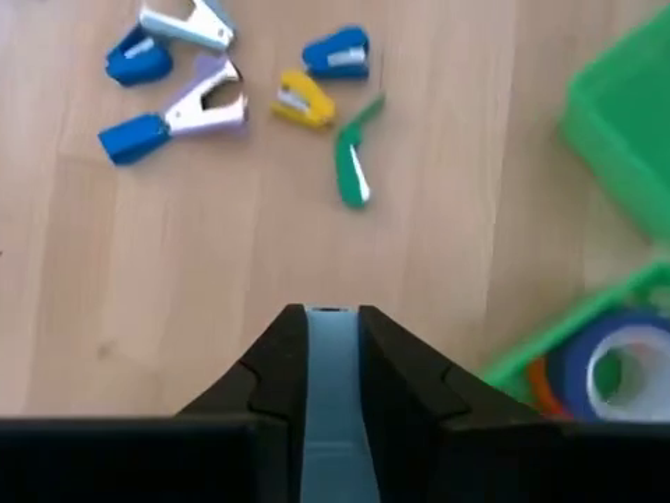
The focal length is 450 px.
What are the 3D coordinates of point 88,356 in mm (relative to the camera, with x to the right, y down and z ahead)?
(-161, 69, 281)

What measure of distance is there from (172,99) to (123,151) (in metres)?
0.047

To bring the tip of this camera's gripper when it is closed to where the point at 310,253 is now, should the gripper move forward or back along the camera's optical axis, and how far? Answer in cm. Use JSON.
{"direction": "forward", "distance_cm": 16.4}

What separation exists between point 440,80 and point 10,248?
0.975ft

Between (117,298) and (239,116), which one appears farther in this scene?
(117,298)

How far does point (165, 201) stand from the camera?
28.0 centimetres

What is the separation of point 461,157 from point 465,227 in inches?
1.59

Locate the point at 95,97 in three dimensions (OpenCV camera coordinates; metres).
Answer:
(-0.158, -0.102, 0.284)

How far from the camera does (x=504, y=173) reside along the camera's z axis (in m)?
0.268

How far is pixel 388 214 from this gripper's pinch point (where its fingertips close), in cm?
16.9

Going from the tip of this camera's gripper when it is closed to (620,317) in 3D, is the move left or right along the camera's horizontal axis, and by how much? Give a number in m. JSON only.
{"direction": "right", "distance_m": 0.129}

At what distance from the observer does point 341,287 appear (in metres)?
0.273

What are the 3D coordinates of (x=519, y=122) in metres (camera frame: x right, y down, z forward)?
(0.105, -0.074, 0.268)

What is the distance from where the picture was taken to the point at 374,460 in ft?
0.291

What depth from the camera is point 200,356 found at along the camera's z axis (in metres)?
0.276

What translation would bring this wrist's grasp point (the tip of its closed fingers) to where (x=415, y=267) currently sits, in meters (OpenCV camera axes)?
(0.046, -0.009, 0.161)

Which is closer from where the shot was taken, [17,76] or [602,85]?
[602,85]

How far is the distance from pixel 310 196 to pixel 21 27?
233 mm

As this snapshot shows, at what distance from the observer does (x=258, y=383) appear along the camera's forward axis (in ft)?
0.221

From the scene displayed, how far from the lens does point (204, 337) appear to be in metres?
0.276

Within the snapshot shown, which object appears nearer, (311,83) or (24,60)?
(311,83)

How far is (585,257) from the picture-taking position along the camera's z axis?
26.7 cm

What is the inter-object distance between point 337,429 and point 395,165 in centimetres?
20.4

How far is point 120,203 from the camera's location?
281 mm

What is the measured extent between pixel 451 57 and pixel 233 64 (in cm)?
12.8
